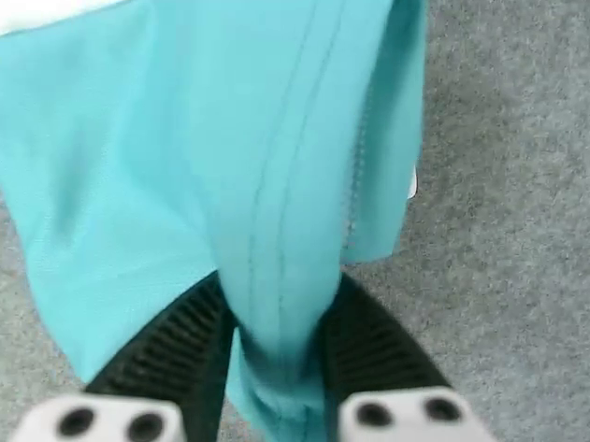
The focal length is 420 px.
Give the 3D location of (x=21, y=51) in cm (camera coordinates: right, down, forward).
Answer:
(-11.3, -7.0, 17.4)

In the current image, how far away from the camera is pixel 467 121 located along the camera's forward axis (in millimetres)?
207

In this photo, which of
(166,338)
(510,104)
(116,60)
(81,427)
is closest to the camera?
(81,427)

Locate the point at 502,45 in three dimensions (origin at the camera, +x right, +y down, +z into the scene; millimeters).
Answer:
(97, -82, 198)

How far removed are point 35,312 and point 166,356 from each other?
6.68 inches

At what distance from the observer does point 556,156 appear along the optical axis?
21.4 centimetres

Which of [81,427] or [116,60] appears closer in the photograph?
[81,427]

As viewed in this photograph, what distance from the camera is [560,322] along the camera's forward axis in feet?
0.788

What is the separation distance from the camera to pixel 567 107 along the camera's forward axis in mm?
207

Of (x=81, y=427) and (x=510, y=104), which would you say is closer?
(x=81, y=427)

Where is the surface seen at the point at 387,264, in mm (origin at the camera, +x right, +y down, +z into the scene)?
(49, 23, 224)

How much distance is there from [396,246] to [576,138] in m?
0.102

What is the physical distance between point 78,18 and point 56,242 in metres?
0.098

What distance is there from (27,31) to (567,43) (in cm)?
24.1

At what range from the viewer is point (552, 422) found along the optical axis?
0.258 m

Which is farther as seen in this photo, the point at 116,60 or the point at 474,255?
the point at 474,255

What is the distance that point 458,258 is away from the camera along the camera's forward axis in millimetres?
226

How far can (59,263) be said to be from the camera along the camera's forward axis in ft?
0.654

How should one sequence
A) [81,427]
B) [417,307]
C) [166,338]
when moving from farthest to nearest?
[417,307] > [166,338] > [81,427]

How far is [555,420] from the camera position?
258mm

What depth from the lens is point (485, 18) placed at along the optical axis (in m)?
0.195

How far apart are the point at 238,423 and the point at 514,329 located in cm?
16.4
